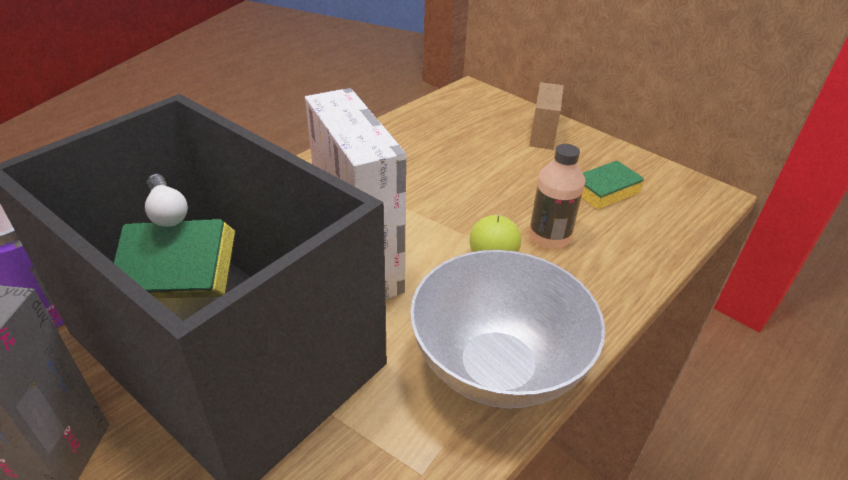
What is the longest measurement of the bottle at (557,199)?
It measures roughly 143 mm.
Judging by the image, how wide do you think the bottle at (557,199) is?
About 55 mm, judging by the image.
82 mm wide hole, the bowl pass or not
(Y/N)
N
